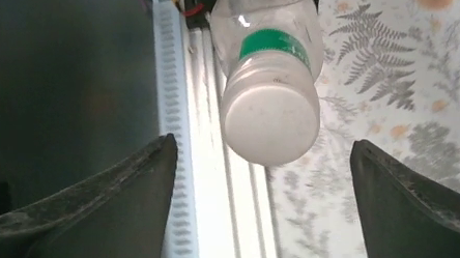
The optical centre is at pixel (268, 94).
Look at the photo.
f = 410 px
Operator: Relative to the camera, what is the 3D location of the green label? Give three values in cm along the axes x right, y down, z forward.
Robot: [-0.3, -2.5, 19.0]
